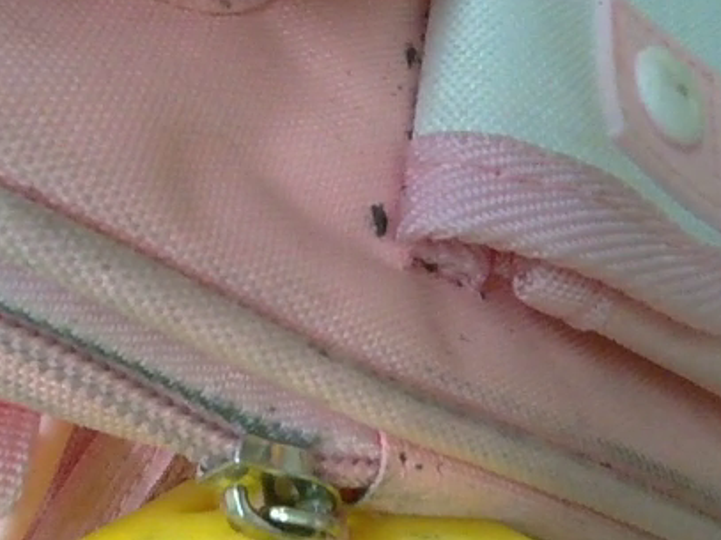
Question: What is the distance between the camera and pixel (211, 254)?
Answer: approx. 6.4 centimeters

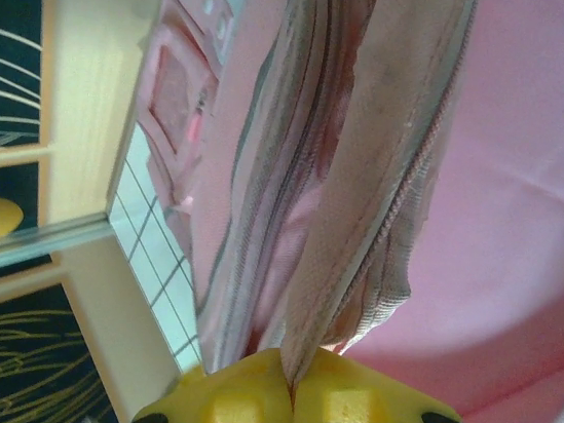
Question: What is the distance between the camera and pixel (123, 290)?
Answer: approx. 82.7 centimeters

